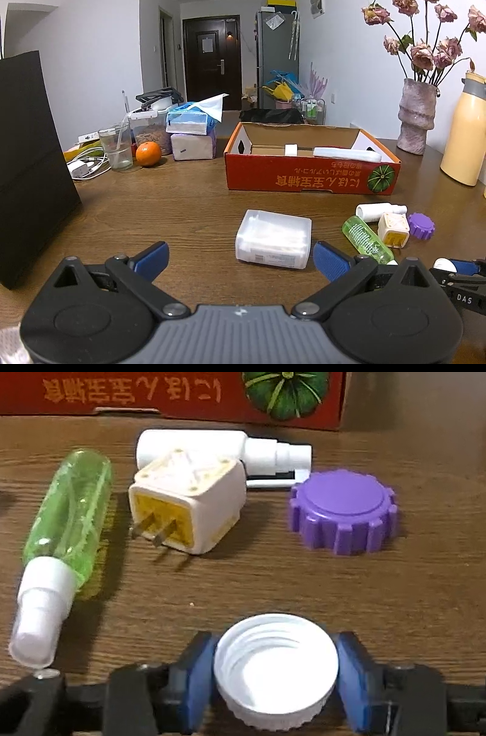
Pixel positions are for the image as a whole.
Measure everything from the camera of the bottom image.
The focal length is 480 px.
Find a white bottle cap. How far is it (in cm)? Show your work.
Location: (275, 674)
Edge pixels: (275, 613), (275, 731)
Size in pixels = 731 - 613 = 118 px
Physical size ≈ 3.6 cm
Depth = focal length × physical size / size in pixels = 480 × 3.6 / 118 = 14.6 cm
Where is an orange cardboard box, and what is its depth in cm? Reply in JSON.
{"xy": [173, 382], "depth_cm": 32.3}
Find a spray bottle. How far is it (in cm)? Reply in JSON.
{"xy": [69, 512], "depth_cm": 20.0}
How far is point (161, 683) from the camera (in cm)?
9.8
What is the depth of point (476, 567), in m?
0.213
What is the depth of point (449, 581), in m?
0.206
